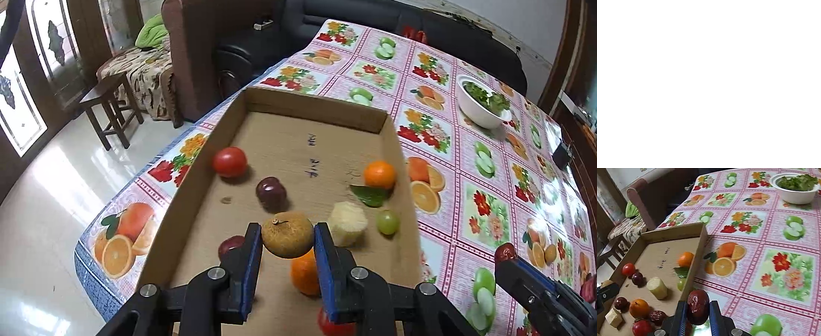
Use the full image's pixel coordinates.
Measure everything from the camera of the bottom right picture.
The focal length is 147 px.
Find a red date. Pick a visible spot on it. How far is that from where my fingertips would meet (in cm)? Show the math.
Where the fingertips would meet: pixel (698, 308), depth ≈ 12.9 cm
Red date: pixel (697, 307), depth ≈ 11.0 cm
Ahead = object depth - fingertip depth = 11.0 - 12.9 = -1.9 cm
Right of the fingertips ≈ 0.0 cm
Down from the fingertips ≈ -0.6 cm
Total distance = sqrt(ahead^2 + right^2 + down^2) = sqrt((-1.9)^2 + 0.0^2 + (-0.6)^2) = 2.0 cm
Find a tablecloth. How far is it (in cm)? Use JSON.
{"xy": [787, 274], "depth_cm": 19.9}
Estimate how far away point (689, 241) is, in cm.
35.5
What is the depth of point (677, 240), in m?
0.38
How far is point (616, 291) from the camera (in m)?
0.19
